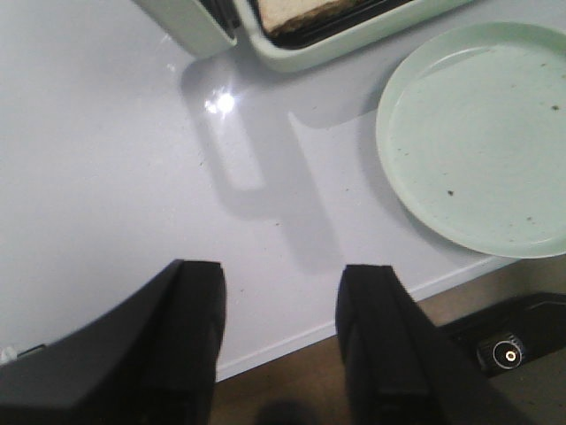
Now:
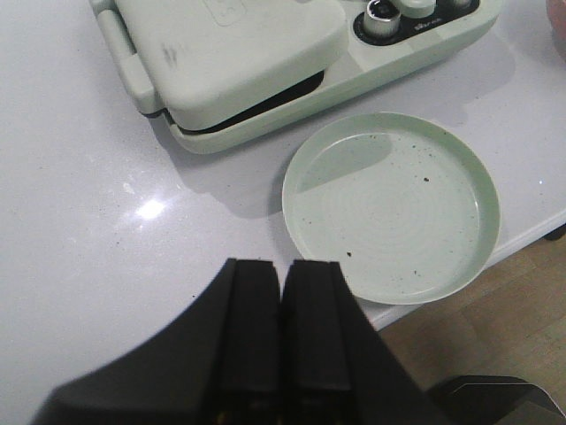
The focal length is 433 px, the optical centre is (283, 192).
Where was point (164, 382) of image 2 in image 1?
on the gripper
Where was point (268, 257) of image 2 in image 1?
[356, 190]
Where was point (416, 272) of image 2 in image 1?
[530, 218]
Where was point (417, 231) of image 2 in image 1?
[537, 170]
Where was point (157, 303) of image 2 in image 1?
[241, 231]
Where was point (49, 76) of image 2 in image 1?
out of view
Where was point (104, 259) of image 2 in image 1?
[188, 183]
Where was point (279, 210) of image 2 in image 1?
[371, 138]
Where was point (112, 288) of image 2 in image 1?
[197, 212]
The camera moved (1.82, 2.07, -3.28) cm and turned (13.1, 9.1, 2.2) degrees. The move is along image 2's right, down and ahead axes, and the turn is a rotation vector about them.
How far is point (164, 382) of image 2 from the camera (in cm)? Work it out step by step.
Same point in image 1: it moves with the camera, so can't triangulate
Estimated depth: about 6.6 cm
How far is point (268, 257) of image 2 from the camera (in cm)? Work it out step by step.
Same point in image 1: (356, 190)
Lens distortion: small
With the camera's turn undone = (356, 190) rotated by (-13.1, -9.1, -2.2) degrees = (289, 289)
Shift in y = 289 - 257 = 32 px
Pixels from centre = 289 - 192 = 97 px
Depth = (focal length * move down - pixels from centre * move ahead) / shift = (433 * 2.07 - 97 * (-3.28)) / 32 = (896.31 - (-318.16)) / 32 = 1214.47 / 32 = 38.0 cm
